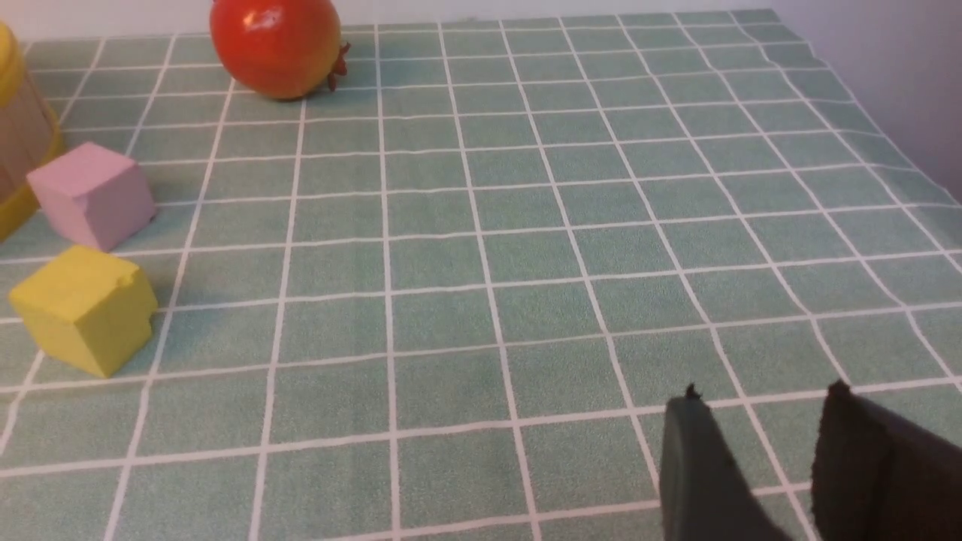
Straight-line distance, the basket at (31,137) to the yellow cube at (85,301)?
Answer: About 14.3 centimetres, straight-line.
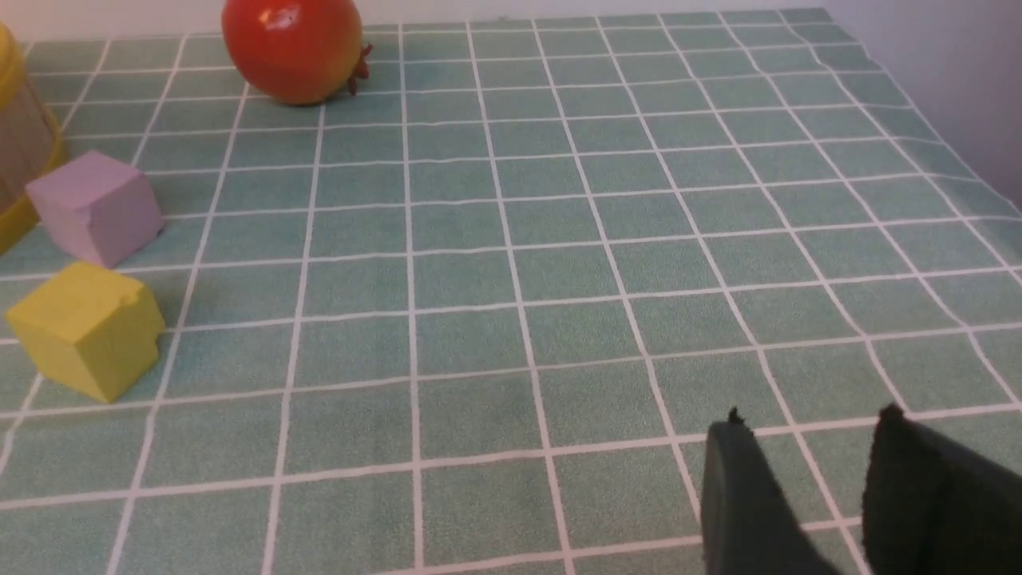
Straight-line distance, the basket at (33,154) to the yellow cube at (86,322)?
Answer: About 14.3 centimetres, straight-line.
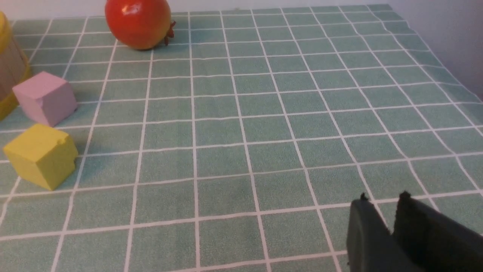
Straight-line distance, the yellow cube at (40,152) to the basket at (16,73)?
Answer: About 14.2 centimetres, straight-line.
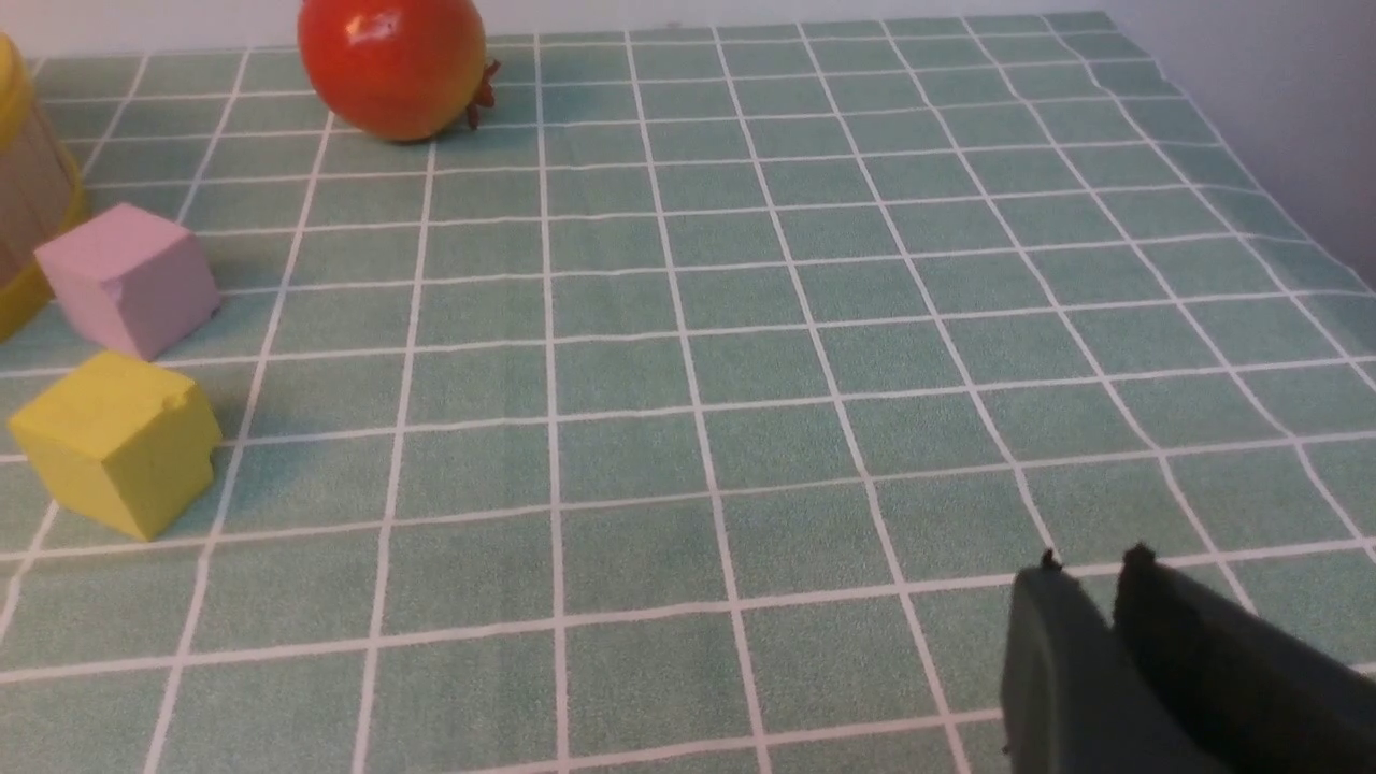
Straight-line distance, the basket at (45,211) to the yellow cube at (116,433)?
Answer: About 14.3 centimetres, straight-line.
